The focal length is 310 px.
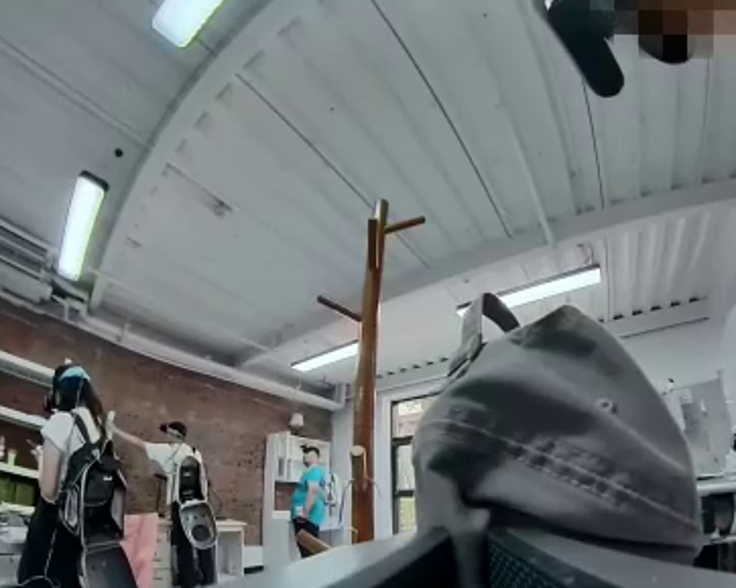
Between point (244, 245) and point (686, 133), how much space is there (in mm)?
3212

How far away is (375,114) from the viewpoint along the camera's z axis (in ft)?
5.583

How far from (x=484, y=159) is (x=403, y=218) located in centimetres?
70.6

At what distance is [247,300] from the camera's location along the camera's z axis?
128.79 inches

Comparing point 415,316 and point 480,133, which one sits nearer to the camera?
point 480,133

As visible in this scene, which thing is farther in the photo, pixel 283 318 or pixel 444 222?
pixel 283 318

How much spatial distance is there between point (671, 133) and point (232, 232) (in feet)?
10.144

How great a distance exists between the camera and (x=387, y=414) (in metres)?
4.555

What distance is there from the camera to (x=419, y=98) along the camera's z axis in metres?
1.589

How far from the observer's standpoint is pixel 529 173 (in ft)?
5.096

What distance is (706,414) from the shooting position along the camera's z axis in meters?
1.529

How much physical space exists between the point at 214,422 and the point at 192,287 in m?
1.852

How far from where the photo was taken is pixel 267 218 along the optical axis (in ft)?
7.859

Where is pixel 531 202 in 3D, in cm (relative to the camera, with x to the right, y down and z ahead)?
(108.1, -69.1, 195.9)

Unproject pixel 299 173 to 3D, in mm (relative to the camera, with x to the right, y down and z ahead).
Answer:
(-450, -769, 2067)

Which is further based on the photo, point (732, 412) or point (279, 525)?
point (279, 525)

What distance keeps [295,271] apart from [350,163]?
1204 millimetres

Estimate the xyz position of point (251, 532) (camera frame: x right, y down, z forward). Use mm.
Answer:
(-1795, 2997, 3409)

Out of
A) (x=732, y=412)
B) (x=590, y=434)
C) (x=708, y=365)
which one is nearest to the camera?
(x=590, y=434)

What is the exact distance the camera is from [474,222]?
2.203 meters

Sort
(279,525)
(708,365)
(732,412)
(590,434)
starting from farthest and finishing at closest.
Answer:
(279,525) → (708,365) → (732,412) → (590,434)

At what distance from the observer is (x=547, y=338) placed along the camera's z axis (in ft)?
0.336

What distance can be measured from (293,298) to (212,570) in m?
3.023
